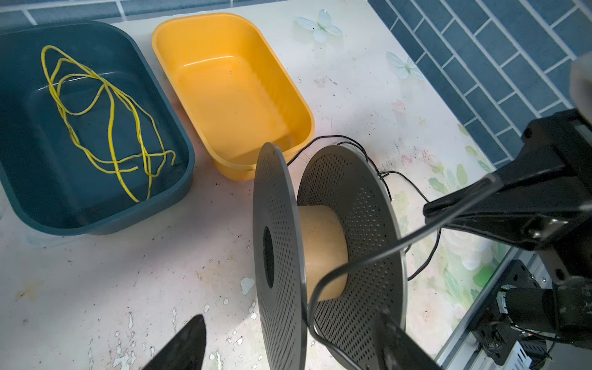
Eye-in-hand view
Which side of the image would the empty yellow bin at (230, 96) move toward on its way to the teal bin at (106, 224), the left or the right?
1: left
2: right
1: left
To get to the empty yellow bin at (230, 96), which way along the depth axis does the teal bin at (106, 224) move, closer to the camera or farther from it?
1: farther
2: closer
1: farther
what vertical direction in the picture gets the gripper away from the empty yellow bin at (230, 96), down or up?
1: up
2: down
2: down
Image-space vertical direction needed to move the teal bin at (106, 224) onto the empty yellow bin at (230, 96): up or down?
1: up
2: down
1: up
